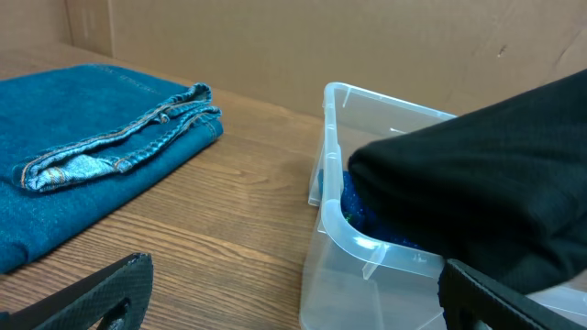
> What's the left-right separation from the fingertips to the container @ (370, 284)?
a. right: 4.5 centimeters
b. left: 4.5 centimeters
a
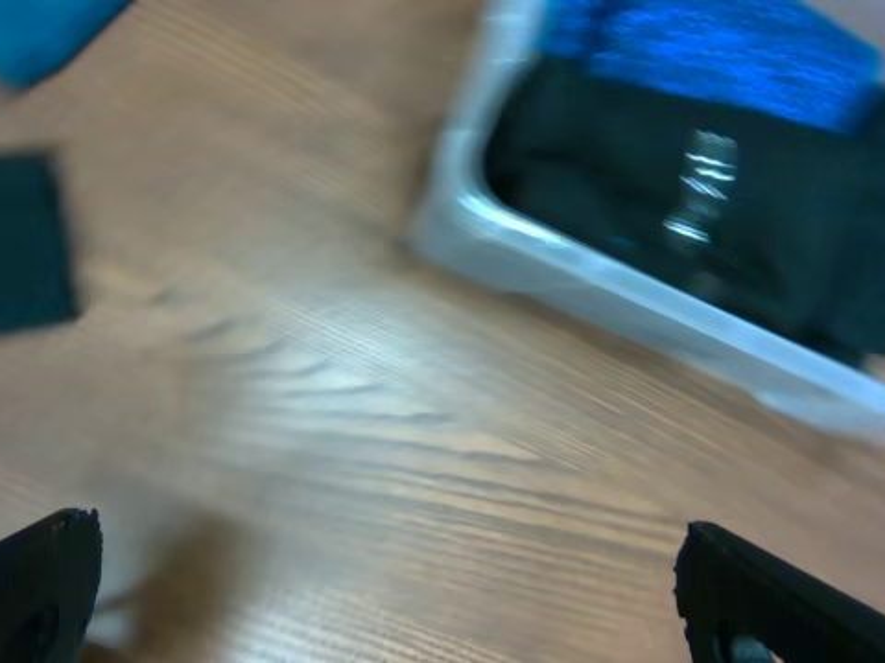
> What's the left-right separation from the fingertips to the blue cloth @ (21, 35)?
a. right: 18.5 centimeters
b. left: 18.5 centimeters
b
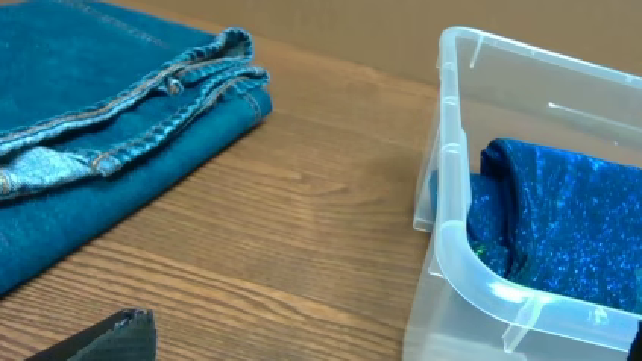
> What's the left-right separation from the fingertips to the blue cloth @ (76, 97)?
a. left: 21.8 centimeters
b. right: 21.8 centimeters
a
